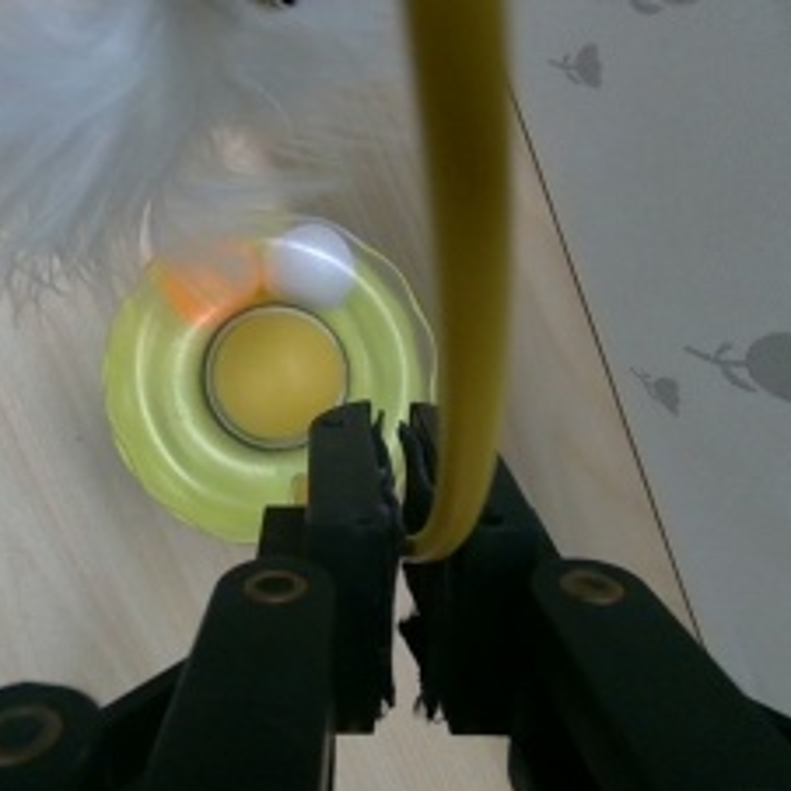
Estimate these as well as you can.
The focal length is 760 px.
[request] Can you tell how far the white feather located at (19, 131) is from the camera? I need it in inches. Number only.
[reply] 8.8
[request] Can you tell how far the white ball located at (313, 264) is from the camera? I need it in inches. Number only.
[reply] 7.3
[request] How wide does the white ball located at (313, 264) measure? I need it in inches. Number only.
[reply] 0.8
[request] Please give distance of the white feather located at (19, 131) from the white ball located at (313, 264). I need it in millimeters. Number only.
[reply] 106
